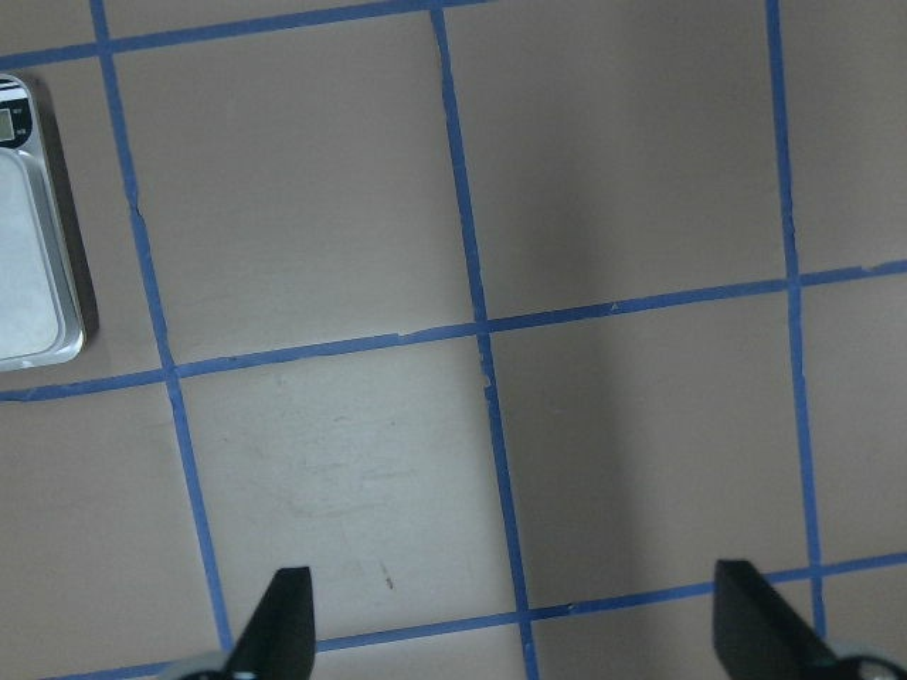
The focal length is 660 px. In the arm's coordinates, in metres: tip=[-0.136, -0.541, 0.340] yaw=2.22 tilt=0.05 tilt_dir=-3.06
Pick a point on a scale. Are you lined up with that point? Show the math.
Scale: at (48, 318)
Spot straight below the gripper: (464, 385)
Error right in the image ~ -0.291 m
Error up in the image ~ 0.059 m
Image right, in the arm's axes = (cos(yaw), sin(yaw)) = (cos(2.22), sin(2.22)) = (-0.605, 0.797)
Image up, in the arm's axes = (-sin(yaw), cos(yaw)) = (-0.797, -0.605)
Move = error right * image right + error up * image up = -0.291 * (-0.605, 0.797) + 0.059 * (-0.797, -0.605) = (0.129, -0.268) m
Target = tip + move = (-0.136, -0.541) + (0.129, -0.268) = (-0.007, -0.809) m
Length of the move = sqrt(0.129**2 + (-0.268)**2) = 0.297 m
Lined up (within 0.02 m)? 0.297 >= 0.02, so no
